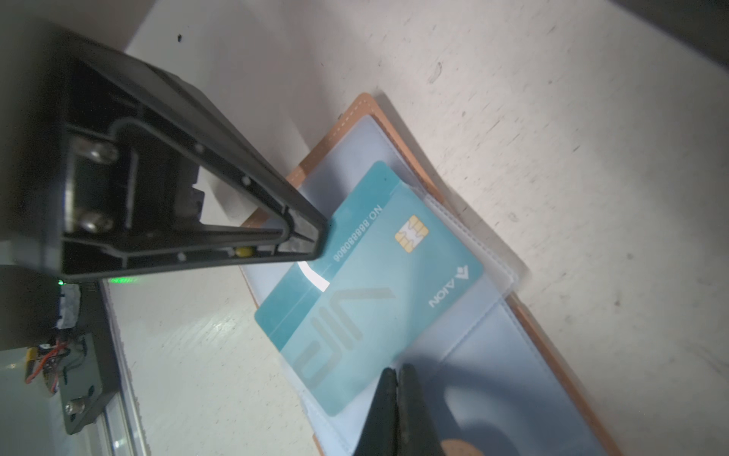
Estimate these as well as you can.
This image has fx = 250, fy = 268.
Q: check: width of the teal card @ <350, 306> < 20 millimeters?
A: No
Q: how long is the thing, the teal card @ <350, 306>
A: 80 millimeters, roughly.
